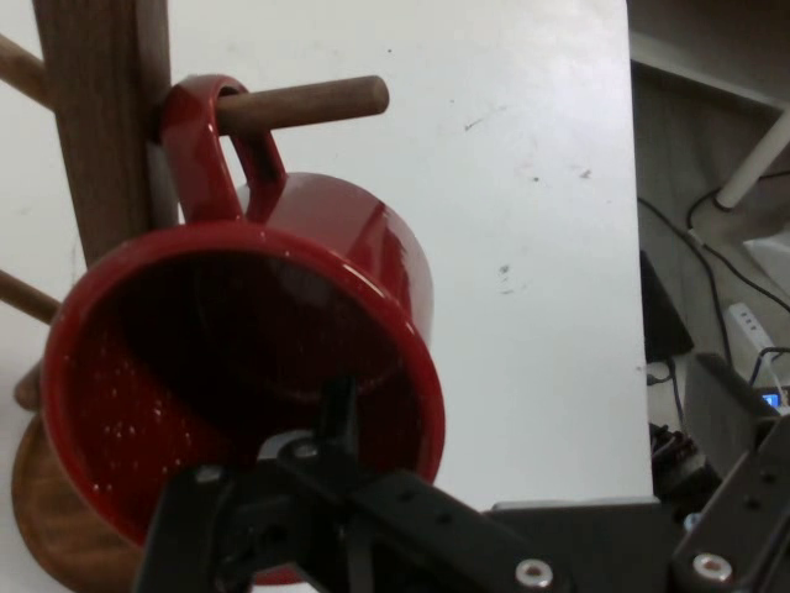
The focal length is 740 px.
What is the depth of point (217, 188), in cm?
17.7
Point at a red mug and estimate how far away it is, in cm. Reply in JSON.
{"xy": [195, 345], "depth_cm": 25.0}
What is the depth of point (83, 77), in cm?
16.7
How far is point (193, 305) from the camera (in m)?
0.247
